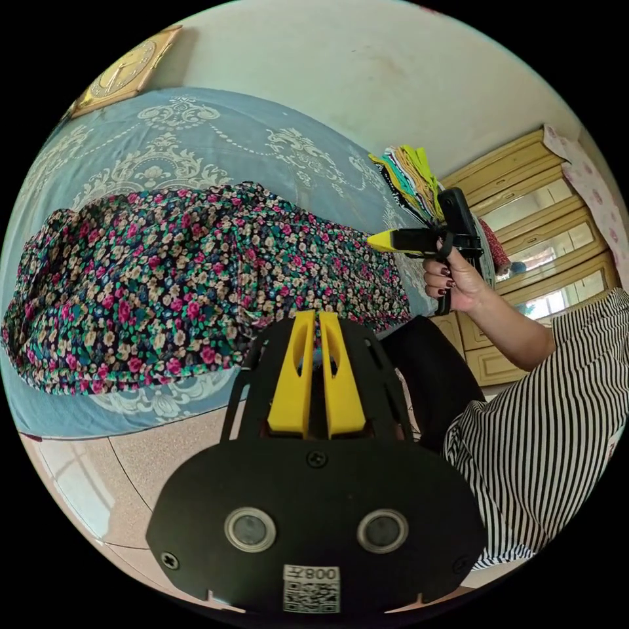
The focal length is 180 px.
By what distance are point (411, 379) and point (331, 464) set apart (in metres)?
0.783

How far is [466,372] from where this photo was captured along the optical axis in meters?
0.576

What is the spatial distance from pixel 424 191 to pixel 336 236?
39.03 inches

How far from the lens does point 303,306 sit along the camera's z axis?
371mm

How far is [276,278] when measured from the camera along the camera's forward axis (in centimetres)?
35.2

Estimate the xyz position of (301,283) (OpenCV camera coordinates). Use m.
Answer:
(-0.034, -0.077, 0.381)

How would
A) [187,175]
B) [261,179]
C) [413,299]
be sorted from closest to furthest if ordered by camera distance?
1. [187,175]
2. [261,179]
3. [413,299]

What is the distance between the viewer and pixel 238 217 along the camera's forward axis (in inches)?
13.19

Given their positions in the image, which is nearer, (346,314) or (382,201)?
(346,314)

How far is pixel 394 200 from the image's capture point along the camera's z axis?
3.371 ft

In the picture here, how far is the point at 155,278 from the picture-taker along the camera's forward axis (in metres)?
0.222

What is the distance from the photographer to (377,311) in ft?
1.659

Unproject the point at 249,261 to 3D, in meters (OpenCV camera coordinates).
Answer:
(-0.128, -0.112, 0.326)

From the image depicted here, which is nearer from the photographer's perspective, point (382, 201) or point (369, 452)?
point (369, 452)

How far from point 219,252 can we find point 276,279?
123 millimetres

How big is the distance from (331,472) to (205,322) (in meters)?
0.287

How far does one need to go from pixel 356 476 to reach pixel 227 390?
0.297m

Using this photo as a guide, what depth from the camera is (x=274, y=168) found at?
0.476 metres

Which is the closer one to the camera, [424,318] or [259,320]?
[259,320]

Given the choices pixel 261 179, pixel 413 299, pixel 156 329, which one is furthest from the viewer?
pixel 413 299

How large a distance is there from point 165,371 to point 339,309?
0.362 m

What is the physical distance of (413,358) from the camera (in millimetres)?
692

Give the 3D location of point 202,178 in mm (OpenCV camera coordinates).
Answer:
(-289, -355, 325)
